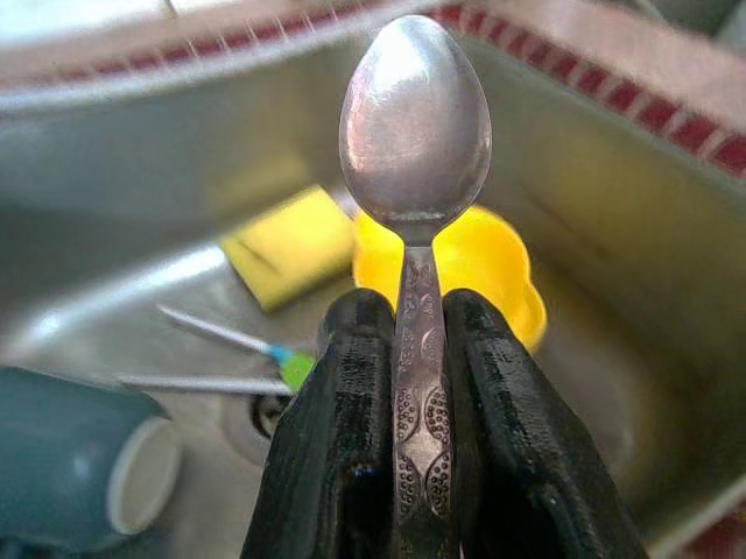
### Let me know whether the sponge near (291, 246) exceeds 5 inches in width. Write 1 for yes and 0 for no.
0

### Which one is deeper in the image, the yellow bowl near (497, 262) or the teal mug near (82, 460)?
yellow bowl

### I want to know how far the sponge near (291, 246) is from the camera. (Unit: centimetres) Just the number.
34.0

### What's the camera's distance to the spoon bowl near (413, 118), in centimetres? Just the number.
11.3

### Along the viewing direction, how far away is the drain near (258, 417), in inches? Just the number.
11.5

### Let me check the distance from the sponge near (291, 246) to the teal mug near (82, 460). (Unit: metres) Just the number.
0.182

